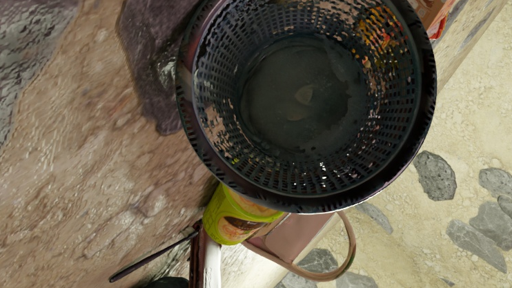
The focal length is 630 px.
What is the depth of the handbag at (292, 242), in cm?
124.8
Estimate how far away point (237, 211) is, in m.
0.929
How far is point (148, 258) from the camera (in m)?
0.930
